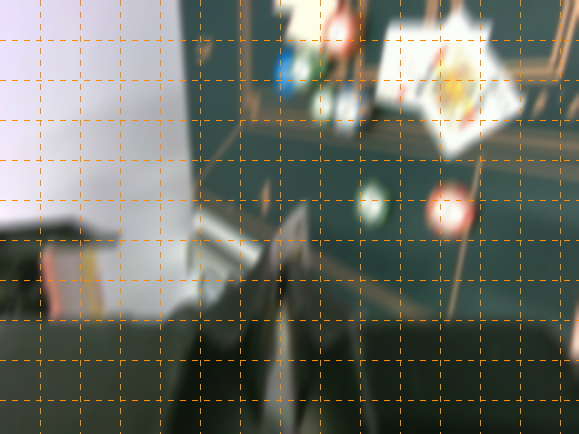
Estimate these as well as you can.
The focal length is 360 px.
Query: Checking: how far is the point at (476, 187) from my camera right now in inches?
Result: 10.6 inches.
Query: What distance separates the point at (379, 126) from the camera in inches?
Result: 13.0 inches.
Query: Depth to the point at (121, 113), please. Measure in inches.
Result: 26.0 inches.
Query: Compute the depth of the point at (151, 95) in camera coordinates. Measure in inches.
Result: 26.7 inches.
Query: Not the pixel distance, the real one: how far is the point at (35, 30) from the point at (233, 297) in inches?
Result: 26.7 inches.
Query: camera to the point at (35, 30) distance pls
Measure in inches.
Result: 21.9 inches.
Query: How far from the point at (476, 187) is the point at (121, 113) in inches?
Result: 24.5 inches.
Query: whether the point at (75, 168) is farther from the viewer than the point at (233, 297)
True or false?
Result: True.
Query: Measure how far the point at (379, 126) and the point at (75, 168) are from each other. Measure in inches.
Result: 22.1 inches.
